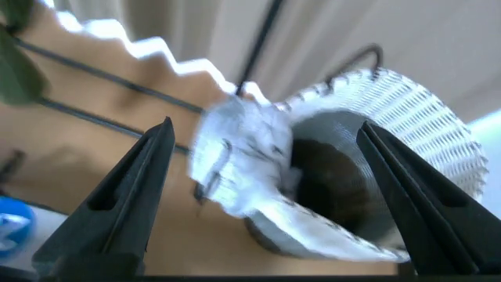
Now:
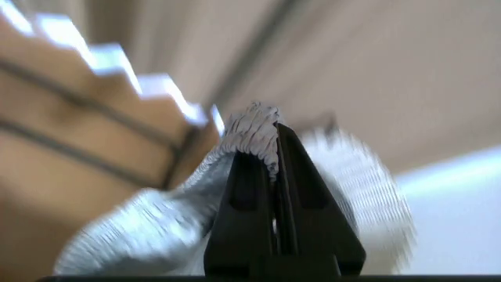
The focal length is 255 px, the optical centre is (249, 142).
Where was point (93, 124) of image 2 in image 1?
[150, 105]
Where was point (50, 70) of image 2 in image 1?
[109, 63]
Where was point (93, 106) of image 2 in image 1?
[148, 90]
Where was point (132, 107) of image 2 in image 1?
[181, 86]
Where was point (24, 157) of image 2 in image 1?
[100, 137]
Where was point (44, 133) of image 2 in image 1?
[112, 116]
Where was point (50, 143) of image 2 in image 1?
[118, 124]
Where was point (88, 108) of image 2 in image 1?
[144, 91]
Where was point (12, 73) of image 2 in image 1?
[81, 69]
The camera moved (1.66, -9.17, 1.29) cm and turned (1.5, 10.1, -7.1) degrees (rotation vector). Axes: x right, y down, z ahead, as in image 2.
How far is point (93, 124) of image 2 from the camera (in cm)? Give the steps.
Same point in image 1: (150, 105)
Lens distortion: small
Corrected for the turn = (150, 105) rotated by (-1.5, -10.1, 7.1) degrees = (100, 93)
Disparity in y = 93 - 124 = -31 px
Pixels from centre = 93 - 142 = -49 px
Depth = (focal length * move down - pixels from centre * move ahead) / disparity = (255 * (-9.17) - (-49) * 1.29) / (-31) = (-2338.35 - (-63.21)) / (-31) = -2275.14 / (-31) = 73.4 cm
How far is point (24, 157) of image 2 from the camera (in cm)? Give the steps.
Same point in image 1: (100, 137)
Lens distortion: small
Corrected for the turn = (100, 137) rotated by (-1.5, -10.1, 7.1) degrees = (34, 120)
Disparity in y = 120 - 157 = -37 px
Pixels from centre = 120 - 142 = -22 px
Depth = (focal length * move down - pixels from centre * move ahead) / disparity = (255 * (-9.17) - (-22) * 1.29) / (-37) = (-2338.35 - (-28.38)) / (-37) = -2309.97 / (-37) = 62.4 cm
